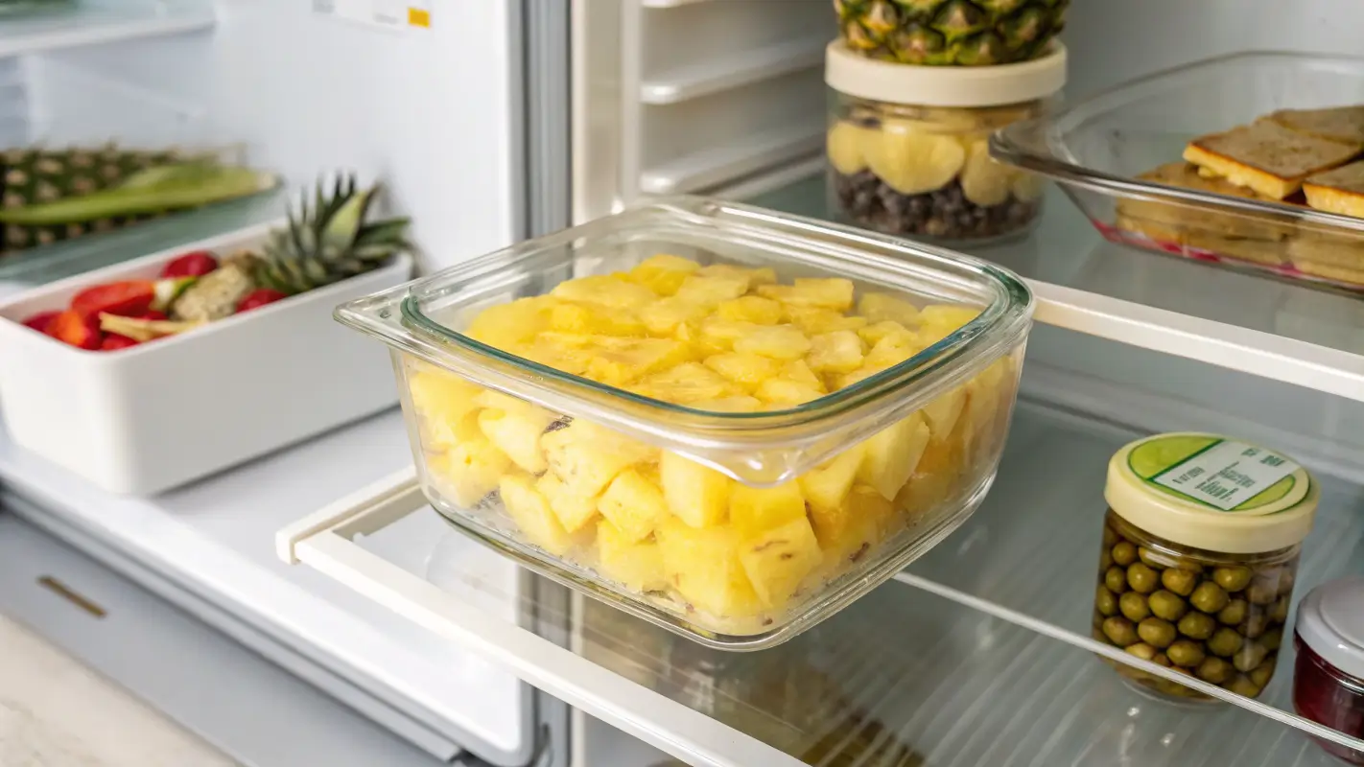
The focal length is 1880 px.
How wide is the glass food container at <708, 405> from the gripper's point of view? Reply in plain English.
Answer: From the image, the width of the glass food container at <708, 405> is estimated at 20.3 cm.
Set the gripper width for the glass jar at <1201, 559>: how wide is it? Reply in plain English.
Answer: The physical width of the glass jar at <1201, 559> comes out to 7.2 cm.
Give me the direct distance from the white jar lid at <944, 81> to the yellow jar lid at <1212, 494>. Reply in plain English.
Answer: The segment joining the white jar lid at <944, 81> and the yellow jar lid at <1212, 494> has a length of 18.8 cm.
